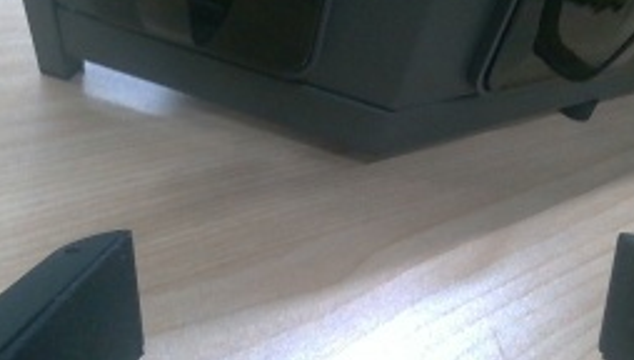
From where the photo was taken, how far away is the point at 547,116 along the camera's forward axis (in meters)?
0.256

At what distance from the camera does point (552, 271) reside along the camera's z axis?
0.183 metres

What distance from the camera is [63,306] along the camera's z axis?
7.5cm

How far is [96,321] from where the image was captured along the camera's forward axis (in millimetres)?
84

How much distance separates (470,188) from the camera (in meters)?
0.209
